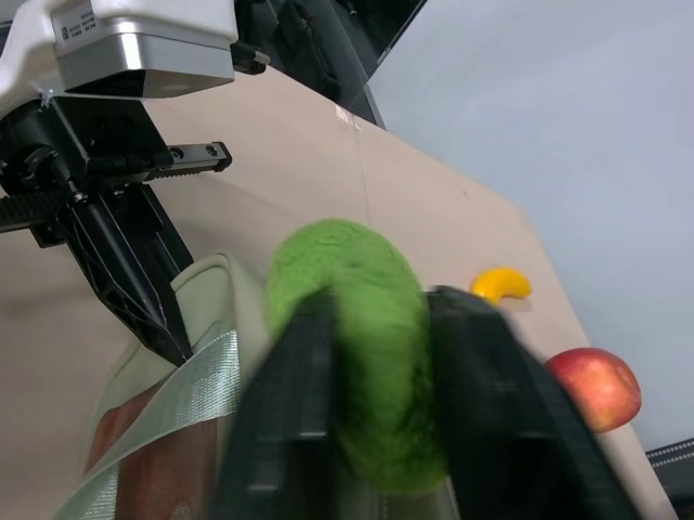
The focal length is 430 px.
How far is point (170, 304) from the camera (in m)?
0.160
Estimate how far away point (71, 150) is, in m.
0.146
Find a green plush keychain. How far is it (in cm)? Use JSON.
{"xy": [384, 427], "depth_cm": 7.7}
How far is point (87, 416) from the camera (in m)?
0.207
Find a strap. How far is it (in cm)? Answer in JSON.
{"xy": [201, 392], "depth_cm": 12.3}
